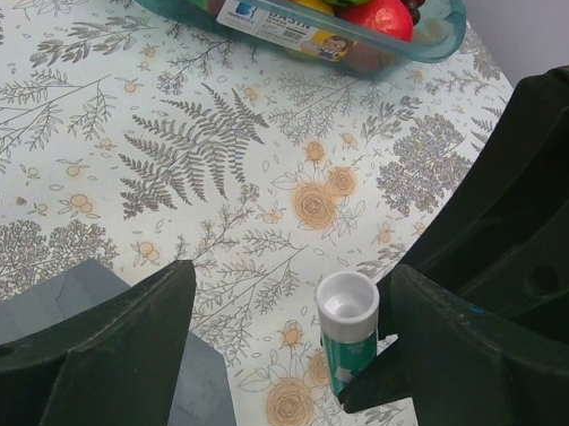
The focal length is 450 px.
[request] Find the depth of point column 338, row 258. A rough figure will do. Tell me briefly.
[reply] Its depth is about 40 cm.
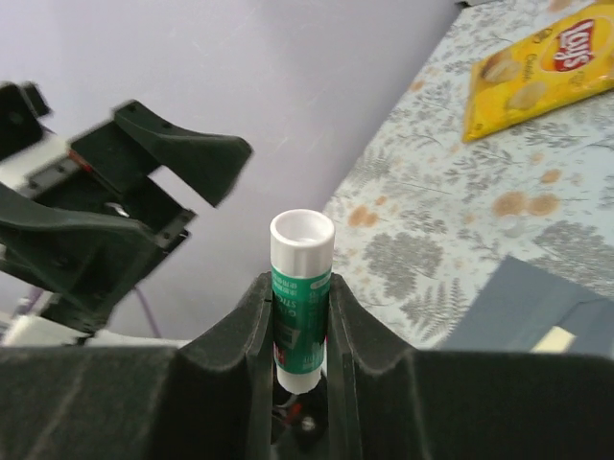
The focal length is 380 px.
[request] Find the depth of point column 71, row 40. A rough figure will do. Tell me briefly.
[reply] Its depth is about 59 cm.
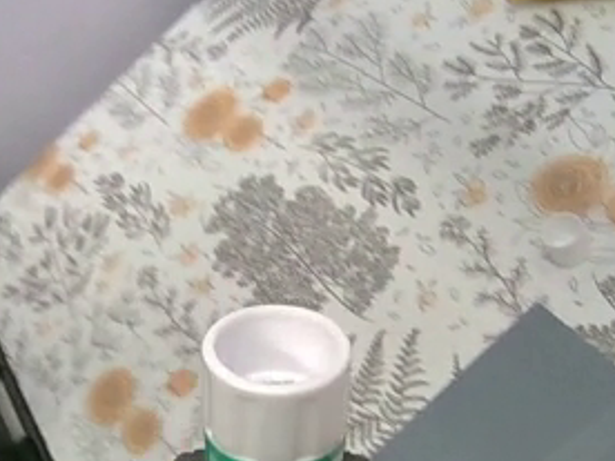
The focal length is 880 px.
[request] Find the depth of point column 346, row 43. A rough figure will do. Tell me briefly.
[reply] Its depth is about 62 cm.
